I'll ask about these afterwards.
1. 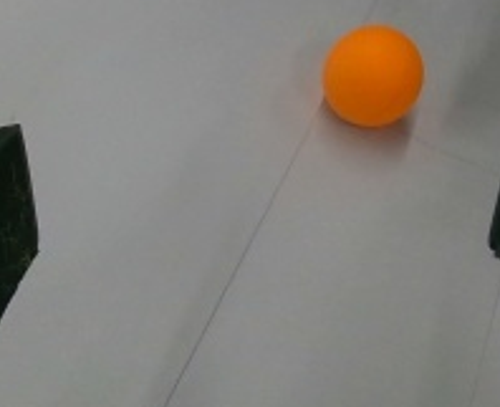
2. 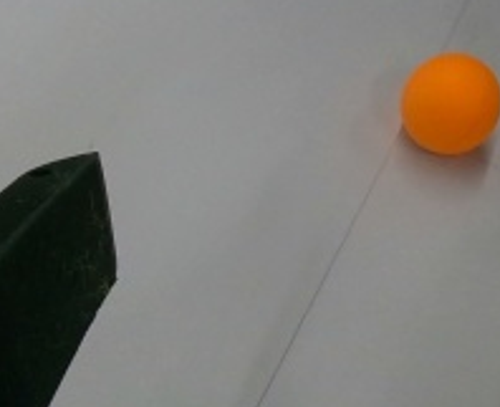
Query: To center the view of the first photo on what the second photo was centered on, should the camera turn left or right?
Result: left
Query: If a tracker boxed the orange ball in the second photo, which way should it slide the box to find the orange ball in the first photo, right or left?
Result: left
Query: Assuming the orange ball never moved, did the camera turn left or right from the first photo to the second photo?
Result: left
